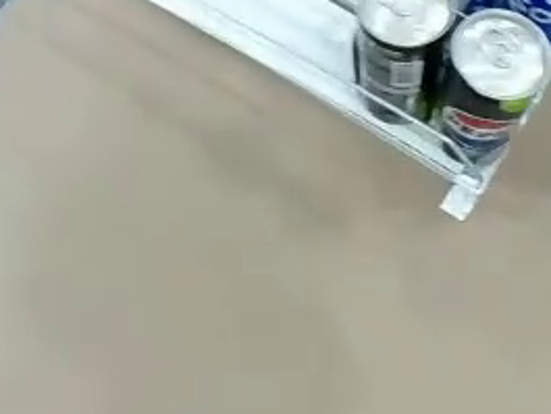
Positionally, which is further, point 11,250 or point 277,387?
point 11,250

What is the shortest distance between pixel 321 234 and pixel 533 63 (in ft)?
0.59

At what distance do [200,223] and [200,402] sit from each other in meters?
0.12

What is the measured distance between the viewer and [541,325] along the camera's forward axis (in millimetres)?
455

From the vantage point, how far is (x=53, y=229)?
502mm

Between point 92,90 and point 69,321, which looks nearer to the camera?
point 69,321

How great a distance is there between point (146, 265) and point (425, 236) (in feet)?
0.60

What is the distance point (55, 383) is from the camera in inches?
18.74

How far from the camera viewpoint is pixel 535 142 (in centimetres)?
48.4

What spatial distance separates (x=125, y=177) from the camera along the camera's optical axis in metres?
0.51

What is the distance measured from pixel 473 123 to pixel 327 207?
11.8cm

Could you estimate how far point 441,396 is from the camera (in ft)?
1.48

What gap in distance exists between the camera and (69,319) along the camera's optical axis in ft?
1.59

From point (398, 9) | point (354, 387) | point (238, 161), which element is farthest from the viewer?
point (238, 161)

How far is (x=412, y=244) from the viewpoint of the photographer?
47.6 cm

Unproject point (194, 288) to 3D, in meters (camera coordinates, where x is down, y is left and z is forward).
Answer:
(0.052, 0.053, 0.482)

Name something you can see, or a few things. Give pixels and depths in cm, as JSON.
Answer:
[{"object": "beverage cans", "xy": [487, 55], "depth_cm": 36.9}]

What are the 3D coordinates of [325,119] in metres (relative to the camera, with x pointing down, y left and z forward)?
(-0.059, -0.033, 0.501)
